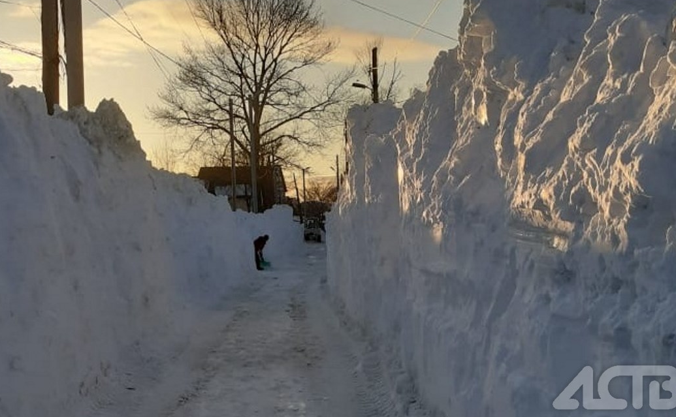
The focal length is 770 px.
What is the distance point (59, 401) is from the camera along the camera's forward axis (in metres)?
7.43

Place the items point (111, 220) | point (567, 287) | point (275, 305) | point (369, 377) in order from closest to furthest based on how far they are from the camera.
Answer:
point (567, 287) < point (369, 377) < point (111, 220) < point (275, 305)

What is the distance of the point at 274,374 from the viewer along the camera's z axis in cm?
964

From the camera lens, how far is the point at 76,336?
27.9 feet

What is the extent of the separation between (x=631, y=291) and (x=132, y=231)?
32.3 ft

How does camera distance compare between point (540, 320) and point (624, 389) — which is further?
point (540, 320)

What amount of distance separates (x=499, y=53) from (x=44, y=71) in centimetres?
902

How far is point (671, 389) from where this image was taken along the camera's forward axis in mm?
3281

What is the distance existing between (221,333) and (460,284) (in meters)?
7.33

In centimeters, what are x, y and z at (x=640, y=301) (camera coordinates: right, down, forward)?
(141, 43, 360)

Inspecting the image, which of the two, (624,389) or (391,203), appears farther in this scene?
(391,203)

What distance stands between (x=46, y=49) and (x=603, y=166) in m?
11.1

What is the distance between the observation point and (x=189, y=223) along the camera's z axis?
19.7 metres

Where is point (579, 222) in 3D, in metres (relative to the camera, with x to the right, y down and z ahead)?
(1.39, 0.08, 4.45)

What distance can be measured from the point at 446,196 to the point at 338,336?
5877mm

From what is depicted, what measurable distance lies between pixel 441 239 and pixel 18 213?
4.08 m

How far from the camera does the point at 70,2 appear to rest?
13527 millimetres

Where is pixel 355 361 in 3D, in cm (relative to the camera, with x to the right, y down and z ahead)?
(24, 207, 1050)

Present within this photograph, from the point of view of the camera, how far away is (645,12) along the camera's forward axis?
4960mm

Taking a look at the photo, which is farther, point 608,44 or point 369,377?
point 369,377

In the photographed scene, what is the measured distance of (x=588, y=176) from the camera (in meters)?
4.36

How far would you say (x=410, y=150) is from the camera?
9857 millimetres

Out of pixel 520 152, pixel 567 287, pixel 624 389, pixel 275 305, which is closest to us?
pixel 624 389
